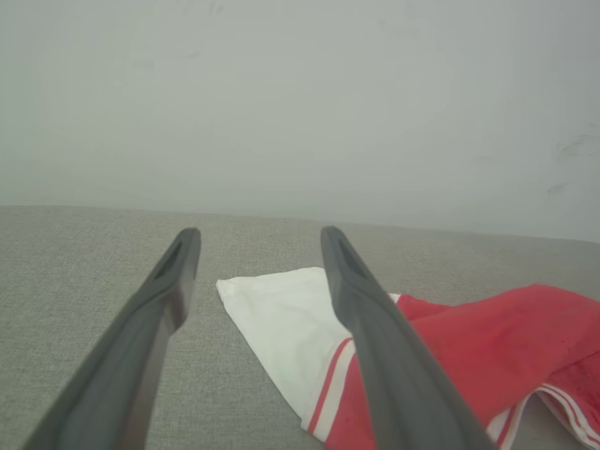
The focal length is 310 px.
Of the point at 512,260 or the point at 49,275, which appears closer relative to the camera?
the point at 49,275

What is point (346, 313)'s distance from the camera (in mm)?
83

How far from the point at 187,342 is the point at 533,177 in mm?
774

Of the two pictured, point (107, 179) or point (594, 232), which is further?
point (594, 232)

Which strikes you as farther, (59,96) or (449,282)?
(59,96)

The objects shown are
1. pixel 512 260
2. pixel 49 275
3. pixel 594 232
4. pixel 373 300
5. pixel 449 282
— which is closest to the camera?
pixel 373 300

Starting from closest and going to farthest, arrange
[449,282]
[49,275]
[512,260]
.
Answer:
1. [49,275]
2. [449,282]
3. [512,260]

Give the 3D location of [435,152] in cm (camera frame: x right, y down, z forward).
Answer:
(26.4, -14.3, 61.8)

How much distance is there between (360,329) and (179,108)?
0.517m

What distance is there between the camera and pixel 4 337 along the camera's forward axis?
197mm

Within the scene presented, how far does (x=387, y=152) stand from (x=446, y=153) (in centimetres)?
12.4

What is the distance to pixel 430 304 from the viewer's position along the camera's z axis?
0.931ft

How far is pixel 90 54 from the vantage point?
0.424m

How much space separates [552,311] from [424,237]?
201 millimetres

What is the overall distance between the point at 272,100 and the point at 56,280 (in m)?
0.405

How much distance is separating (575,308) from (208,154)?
0.517 metres

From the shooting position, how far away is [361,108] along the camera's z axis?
0.542 meters

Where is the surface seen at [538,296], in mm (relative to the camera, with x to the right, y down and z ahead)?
(201, 60, 271)

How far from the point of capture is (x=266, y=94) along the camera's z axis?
1.648 ft

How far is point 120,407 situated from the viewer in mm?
52

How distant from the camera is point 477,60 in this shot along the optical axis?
21.00 inches

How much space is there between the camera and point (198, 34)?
1.437 ft

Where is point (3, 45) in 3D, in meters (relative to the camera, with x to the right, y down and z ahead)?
(-0.447, -0.272, 0.393)
